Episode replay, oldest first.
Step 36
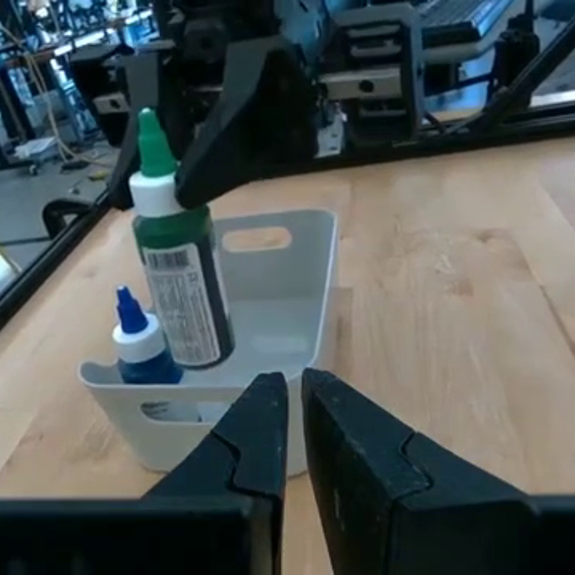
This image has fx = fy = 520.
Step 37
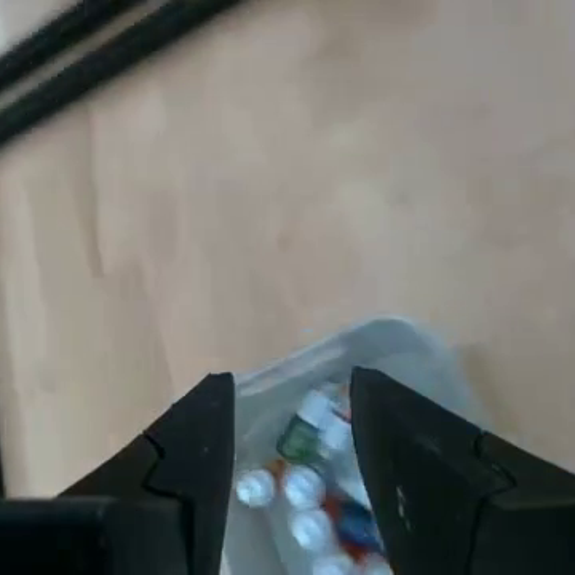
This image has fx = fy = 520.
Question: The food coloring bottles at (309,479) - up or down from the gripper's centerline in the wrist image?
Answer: down

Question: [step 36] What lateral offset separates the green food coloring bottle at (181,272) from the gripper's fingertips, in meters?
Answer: 0.036 m to the left

